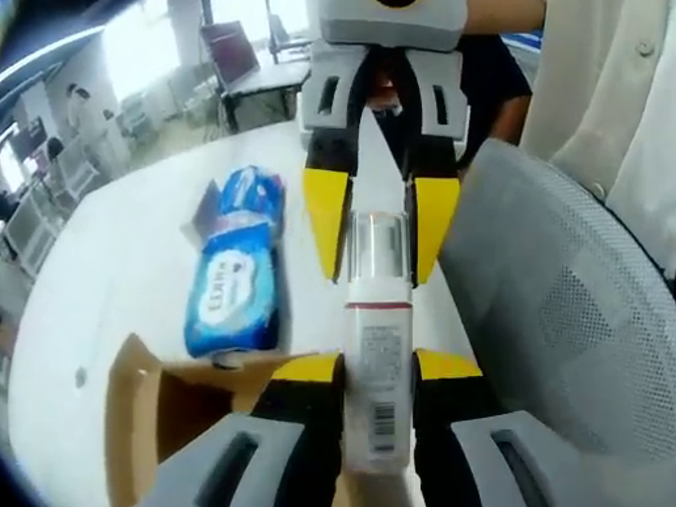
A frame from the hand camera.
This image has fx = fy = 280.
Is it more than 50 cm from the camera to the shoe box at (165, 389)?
No
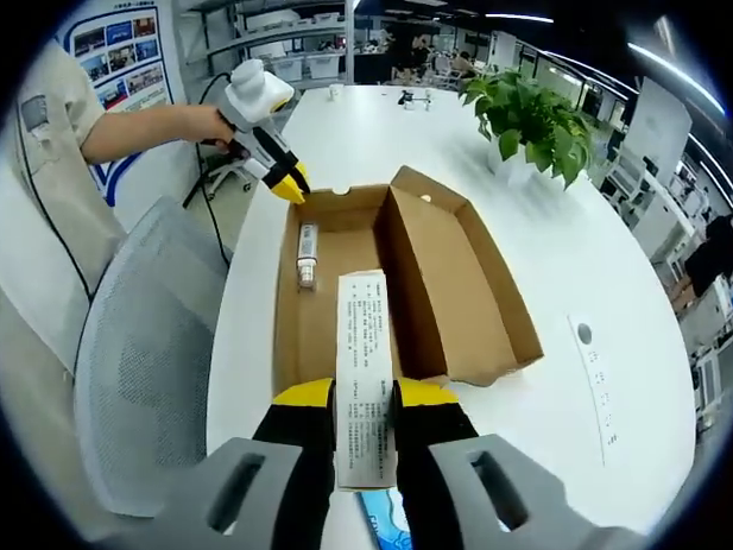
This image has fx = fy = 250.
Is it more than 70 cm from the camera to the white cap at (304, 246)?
No
